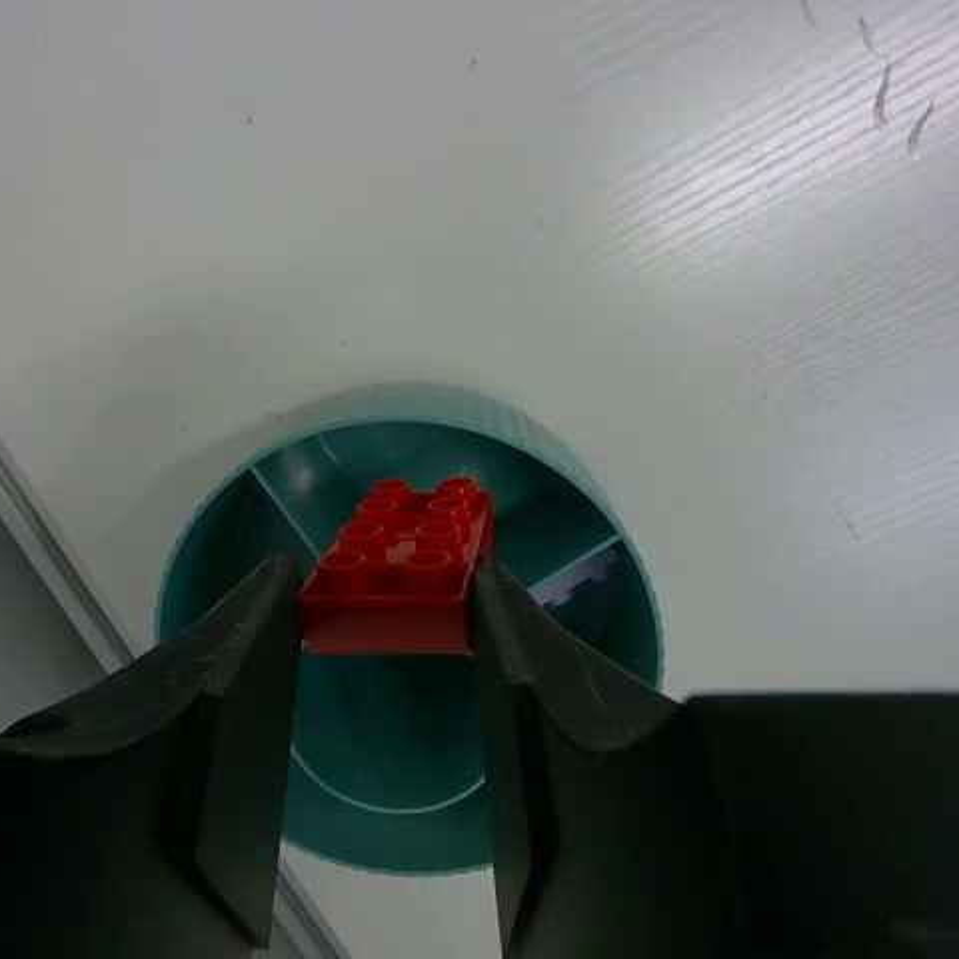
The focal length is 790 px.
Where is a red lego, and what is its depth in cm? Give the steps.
Location: (386, 590)
Opposite edges: (318, 566), (472, 566)
Apparent size = 472 - 318 = 154 px
Actual size: about 2.8 cm
Depth = focal length * actual size / apparent size = 790 * 2.8 / 154 = 14.4 cm
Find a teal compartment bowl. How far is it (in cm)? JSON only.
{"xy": [386, 798], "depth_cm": 21.4}
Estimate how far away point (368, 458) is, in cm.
27.9
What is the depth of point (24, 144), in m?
0.287
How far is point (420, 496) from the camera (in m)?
0.186
